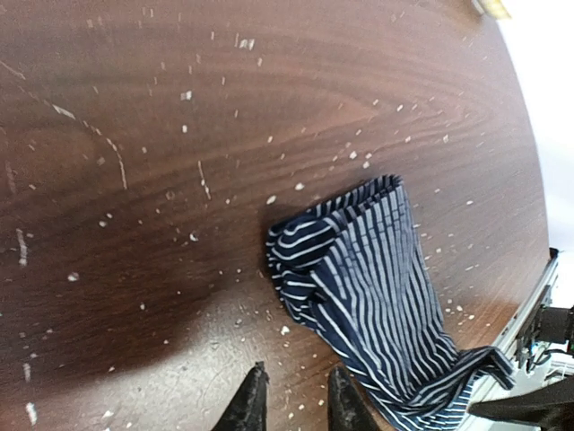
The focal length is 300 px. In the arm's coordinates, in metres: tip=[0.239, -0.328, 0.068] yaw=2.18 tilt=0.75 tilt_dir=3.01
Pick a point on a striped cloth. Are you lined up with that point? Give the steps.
Striped cloth: at (345, 260)
Spot straight below the gripper: (238, 337)
Error right in the image ≈ 0.049 m
Error up in the image ≈ 0.038 m
Image right, in the arm's axes = (cos(yaw), sin(yaw)) = (cos(2.18), sin(2.18)) = (-0.572, 0.820)
Image up, in the arm's axes = (-sin(yaw), cos(yaw)) = (-0.820, -0.572)
Move = error right · image right + error up · image up = 0.049 · (-0.572, 0.820) + 0.038 · (-0.820, -0.572) = (-0.059, 0.018) m
Goal = tip + move = (0.239, -0.328) + (-0.059, 0.018) = (0.180, -0.310) m
Length of the move = √((-0.059)² + 0.018²) = 0.062 m
Lined up (within 0.02 m)? 0.062 ≥ 0.02, so no
